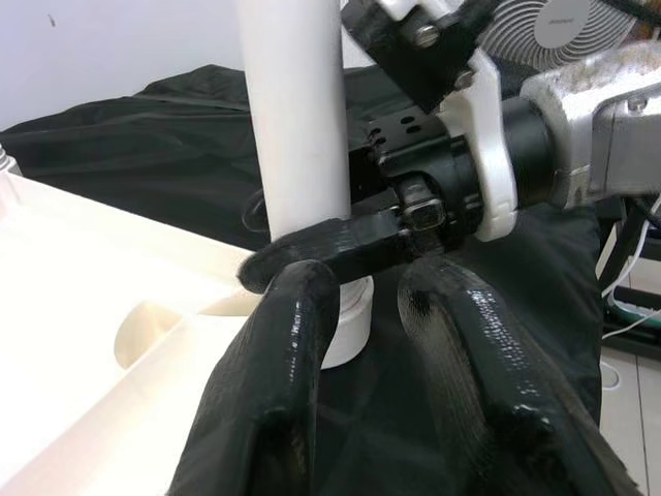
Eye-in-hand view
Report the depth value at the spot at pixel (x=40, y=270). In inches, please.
11.4 inches.
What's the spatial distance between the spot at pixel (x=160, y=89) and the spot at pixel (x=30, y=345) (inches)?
17.3 inches.
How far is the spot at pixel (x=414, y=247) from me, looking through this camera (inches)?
6.2 inches.
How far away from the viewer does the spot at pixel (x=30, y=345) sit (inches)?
9.8 inches.
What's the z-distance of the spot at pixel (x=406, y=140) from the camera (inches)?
6.4 inches.
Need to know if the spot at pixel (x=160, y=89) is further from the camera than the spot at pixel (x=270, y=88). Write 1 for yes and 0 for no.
1
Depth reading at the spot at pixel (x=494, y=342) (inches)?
2.5 inches.
